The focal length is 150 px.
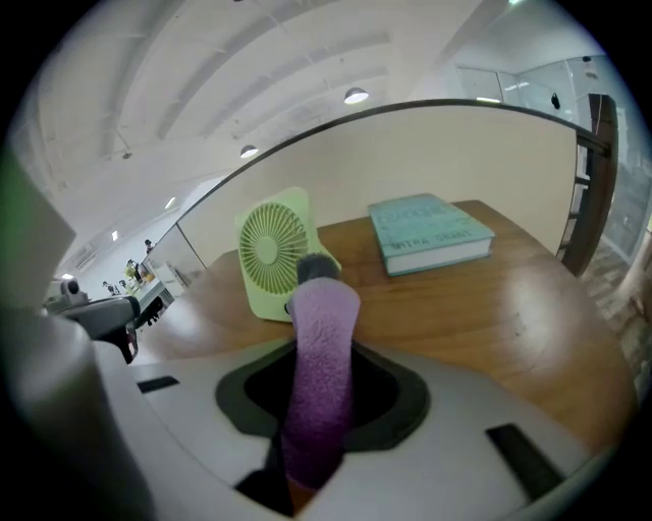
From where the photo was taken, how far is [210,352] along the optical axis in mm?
192

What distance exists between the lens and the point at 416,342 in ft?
0.41

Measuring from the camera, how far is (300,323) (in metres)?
0.09

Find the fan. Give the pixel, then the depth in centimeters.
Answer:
[272,252], 18.0 centimeters

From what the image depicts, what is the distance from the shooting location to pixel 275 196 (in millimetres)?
172

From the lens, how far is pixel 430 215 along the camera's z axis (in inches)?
9.45

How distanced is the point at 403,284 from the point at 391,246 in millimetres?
54

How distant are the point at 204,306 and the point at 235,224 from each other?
270 millimetres

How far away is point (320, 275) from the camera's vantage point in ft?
0.39

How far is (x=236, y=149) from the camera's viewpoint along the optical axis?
381.9 cm

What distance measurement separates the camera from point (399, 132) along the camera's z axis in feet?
0.93

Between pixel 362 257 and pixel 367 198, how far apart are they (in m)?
0.21

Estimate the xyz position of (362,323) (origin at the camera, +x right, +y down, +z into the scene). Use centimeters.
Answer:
(3.9, 7.0, 16.6)

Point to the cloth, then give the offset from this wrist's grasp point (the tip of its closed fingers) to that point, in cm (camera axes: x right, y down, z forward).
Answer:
(324, 346), offset (0.5, -0.7, -3.0)

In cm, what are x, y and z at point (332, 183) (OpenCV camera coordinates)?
(1.3, -21.5, 39.6)

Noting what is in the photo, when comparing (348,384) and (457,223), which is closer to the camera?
(348,384)

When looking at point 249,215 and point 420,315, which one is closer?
point 420,315

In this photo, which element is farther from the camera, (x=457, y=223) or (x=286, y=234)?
(x=457, y=223)

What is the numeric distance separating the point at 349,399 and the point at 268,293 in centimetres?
16.4

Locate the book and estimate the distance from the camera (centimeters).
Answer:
(431, 235), 19.5 centimeters
